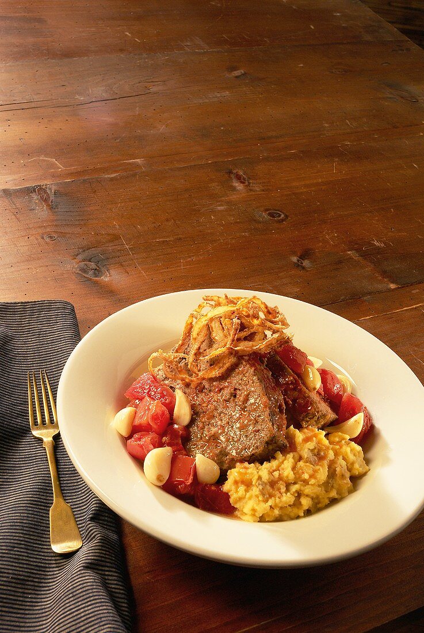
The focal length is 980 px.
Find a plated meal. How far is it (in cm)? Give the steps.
Position in the image: (244, 418)
Edges: (147, 372), (366, 473)
Size in pixels = sqrt((366 - 147)^2 + (473 - 372)^2) = 241 px
True size ≈ 18.6 cm
Depth = focal length * true size / size in pixels = 980 * 18.6 / 241 = 75.6 cm
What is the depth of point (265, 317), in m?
0.80
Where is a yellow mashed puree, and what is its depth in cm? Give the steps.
Position in the image: (297, 477)
Edges: (231, 502), (361, 450)
Size in pixels = sqrt((361 - 231)^2 + (502 - 450)^2) = 140 px
True size ≈ 10.2 cm
Depth = focal length * true size / size in pixels = 980 * 10.2 / 140 = 71.4 cm
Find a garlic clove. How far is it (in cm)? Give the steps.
Position in the image: (182, 409)
Edges: (179, 389), (183, 426)
Size in pixels = sqrt((183 - 179)^2 + (426 - 389)^2) = 37 px
True size ≈ 2.9 cm
Depth = focal length * true size / size in pixels = 980 * 2.9 / 37 = 76.8 cm
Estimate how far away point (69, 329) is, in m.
0.88
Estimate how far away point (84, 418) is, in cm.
73.2
